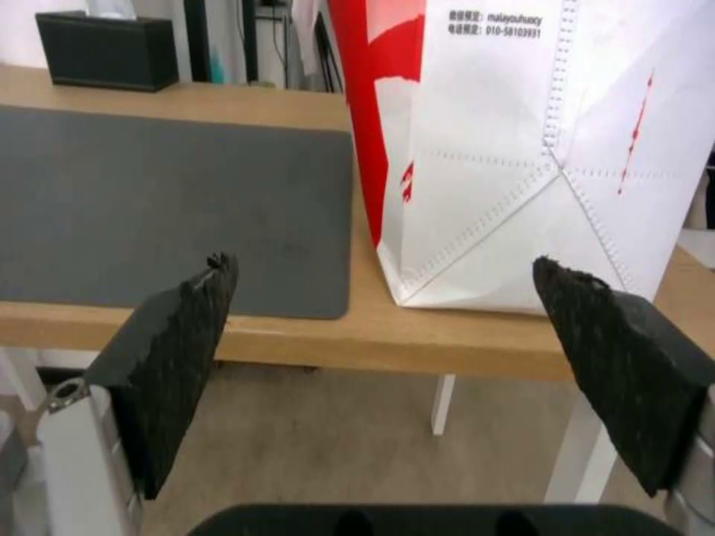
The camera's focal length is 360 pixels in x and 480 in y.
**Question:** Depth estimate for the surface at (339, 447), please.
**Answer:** 117.9 centimetres.

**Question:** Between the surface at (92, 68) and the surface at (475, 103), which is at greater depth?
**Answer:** The surface at (92, 68).

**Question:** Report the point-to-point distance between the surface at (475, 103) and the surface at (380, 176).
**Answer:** 8.0 centimetres.

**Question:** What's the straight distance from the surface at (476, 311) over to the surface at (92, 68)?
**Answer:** 82.5 centimetres.

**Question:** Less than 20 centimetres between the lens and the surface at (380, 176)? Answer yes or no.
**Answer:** No.

